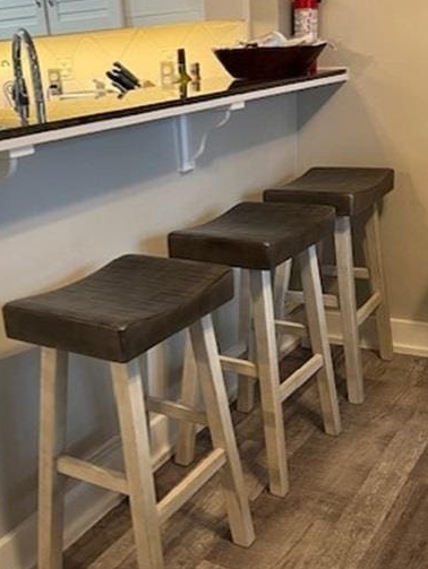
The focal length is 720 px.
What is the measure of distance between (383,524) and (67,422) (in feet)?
2.91

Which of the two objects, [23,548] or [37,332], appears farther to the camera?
[23,548]

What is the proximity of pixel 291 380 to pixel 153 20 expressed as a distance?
1495 mm

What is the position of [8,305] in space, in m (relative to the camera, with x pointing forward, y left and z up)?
(1.51, 0.44, -0.05)

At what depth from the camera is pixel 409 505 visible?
199 cm

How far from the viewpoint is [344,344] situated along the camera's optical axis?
250 centimetres

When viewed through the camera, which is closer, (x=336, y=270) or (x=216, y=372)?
(x=216, y=372)

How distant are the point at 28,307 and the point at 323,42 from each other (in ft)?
5.05

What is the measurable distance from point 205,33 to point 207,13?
34cm

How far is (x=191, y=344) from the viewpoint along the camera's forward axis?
67.4 inches

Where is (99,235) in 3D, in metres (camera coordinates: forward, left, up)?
(1.93, 0.31, 0.13)

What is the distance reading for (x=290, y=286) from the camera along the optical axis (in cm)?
302

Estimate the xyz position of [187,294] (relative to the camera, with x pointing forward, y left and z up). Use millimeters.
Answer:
(1543, 58, -23)

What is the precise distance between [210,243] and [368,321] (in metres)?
1.23

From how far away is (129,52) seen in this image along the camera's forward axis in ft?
10.8

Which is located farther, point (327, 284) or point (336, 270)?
point (327, 284)

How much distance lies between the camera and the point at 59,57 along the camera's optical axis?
355 centimetres

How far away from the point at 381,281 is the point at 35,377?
1472 mm

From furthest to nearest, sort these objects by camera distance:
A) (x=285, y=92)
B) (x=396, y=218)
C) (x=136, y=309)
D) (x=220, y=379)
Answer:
(x=396, y=218)
(x=285, y=92)
(x=220, y=379)
(x=136, y=309)

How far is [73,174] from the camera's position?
1811mm

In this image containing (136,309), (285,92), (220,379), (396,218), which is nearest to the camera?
(136,309)

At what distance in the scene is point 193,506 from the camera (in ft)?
6.63

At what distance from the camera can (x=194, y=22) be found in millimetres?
2627
